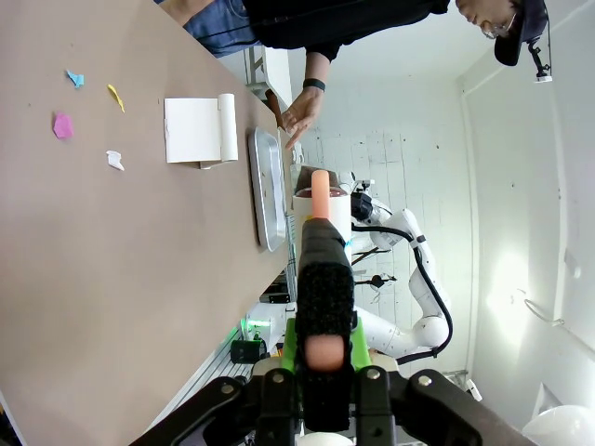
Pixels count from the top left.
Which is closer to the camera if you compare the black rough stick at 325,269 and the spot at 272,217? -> the black rough stick at 325,269
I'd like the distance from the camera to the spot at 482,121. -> 10.0 feet
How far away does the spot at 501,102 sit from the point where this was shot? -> 8.3 feet
